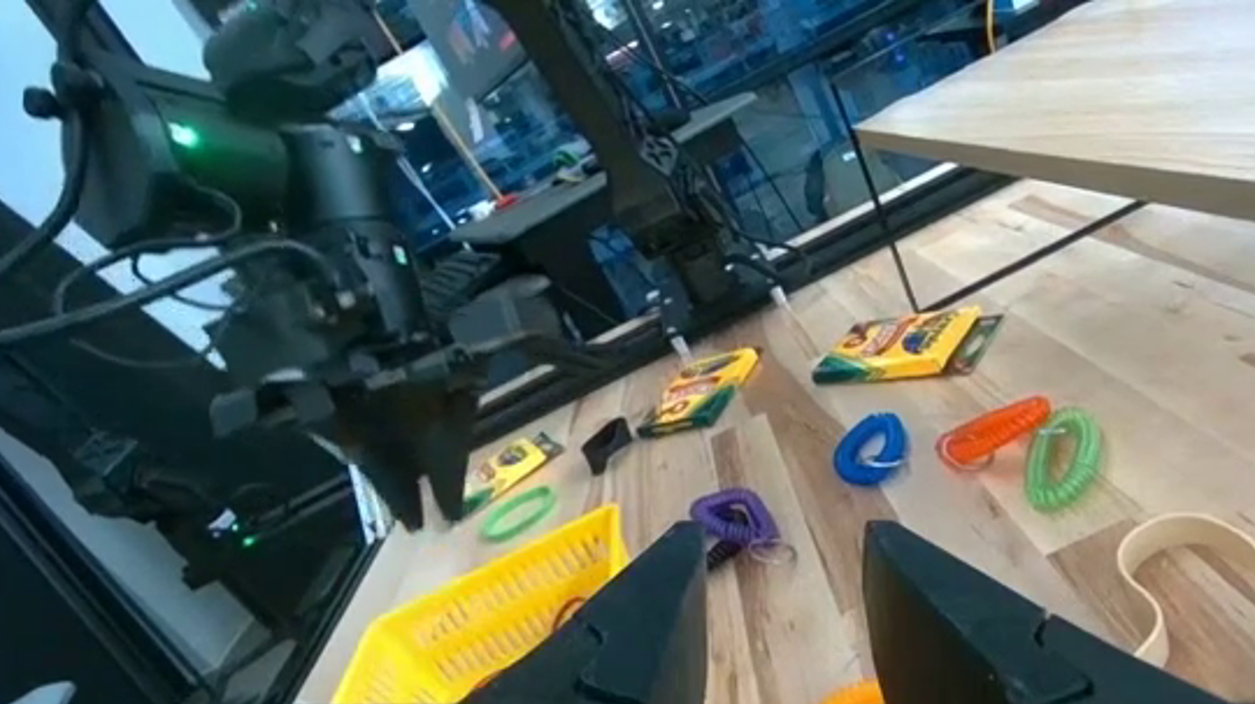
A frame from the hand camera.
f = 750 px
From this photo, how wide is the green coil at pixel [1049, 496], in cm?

3.1 centimeters

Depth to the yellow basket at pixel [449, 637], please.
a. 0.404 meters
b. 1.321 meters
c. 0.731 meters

a. 0.404 meters

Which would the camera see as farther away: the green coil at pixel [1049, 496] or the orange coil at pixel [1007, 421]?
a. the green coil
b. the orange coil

b. the orange coil

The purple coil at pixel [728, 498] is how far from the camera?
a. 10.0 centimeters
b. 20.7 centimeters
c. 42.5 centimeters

c. 42.5 centimeters

